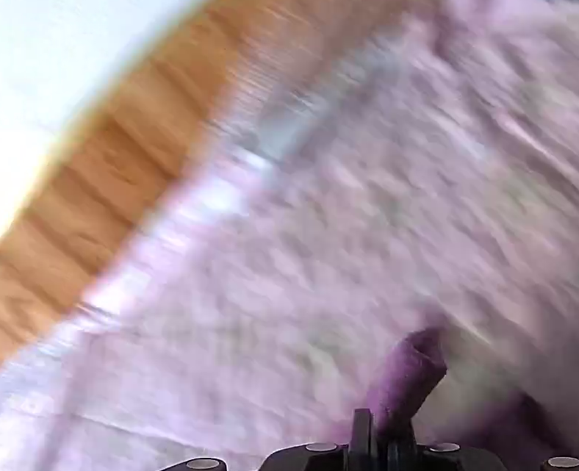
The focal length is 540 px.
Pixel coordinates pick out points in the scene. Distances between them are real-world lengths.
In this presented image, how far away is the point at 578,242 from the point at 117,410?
474mm

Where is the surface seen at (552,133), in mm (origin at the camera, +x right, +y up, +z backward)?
(187, 79, -363)

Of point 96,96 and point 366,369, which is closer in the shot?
point 366,369

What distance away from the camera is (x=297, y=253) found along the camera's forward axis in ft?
1.62

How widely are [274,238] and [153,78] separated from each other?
0.28 meters

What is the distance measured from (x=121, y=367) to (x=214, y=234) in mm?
192

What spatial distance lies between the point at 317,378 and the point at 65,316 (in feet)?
1.80

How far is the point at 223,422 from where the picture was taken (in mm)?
400

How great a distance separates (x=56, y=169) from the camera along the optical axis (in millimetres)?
683

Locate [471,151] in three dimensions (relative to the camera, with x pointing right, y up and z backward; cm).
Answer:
(14.2, 6.9, -41.6)

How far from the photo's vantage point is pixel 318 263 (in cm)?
45.8

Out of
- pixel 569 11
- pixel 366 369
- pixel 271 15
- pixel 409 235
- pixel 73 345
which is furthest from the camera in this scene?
pixel 73 345

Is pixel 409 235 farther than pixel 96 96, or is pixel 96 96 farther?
pixel 96 96

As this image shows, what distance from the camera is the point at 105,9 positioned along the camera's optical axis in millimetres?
615

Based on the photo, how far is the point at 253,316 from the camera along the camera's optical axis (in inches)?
18.67

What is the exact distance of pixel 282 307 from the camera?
0.45 meters

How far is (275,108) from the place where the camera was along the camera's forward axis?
0.66 meters

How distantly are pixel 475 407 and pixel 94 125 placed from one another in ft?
1.92

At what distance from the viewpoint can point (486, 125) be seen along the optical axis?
42.7 centimetres

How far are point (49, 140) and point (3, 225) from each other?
0.14m

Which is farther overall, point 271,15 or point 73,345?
point 73,345

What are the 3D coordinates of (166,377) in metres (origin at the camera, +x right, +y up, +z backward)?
(-0.123, -0.134, -0.516)

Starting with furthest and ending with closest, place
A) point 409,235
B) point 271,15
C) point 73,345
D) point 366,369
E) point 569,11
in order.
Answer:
point 73,345, point 271,15, point 569,11, point 409,235, point 366,369
